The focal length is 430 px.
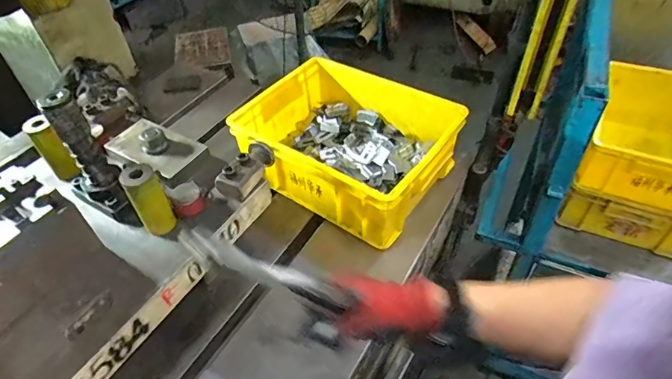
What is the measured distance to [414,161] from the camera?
750mm

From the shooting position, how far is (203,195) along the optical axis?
610mm

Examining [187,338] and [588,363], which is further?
[187,338]

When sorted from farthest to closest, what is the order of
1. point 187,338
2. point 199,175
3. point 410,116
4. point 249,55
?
1. point 249,55
2. point 410,116
3. point 199,175
4. point 187,338

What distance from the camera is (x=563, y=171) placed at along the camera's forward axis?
845mm

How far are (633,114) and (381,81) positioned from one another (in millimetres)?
751

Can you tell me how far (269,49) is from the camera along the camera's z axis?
222.6 cm

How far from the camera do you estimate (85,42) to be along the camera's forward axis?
925 millimetres

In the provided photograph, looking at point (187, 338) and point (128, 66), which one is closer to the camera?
point (187, 338)

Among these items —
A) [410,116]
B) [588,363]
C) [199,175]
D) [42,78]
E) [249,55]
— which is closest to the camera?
[588,363]

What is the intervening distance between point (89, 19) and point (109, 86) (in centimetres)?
15.9

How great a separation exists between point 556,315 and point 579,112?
46.4cm

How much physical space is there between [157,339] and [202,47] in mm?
1534

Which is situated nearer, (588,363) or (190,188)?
(588,363)

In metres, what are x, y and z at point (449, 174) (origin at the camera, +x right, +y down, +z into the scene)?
(0.210, -0.029, 0.807)

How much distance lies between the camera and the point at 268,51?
2.24m

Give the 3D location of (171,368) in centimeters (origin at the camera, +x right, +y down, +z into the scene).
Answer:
(-22.0, 23.7, 57.0)

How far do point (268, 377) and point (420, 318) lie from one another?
263 mm

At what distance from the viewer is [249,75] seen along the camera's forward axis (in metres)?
2.37

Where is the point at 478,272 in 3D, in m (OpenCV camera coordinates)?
(0.353, 0.206, 1.095)

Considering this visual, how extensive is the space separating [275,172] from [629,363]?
1.922ft

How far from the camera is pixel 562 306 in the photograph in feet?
1.40

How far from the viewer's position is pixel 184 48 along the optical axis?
1.80m
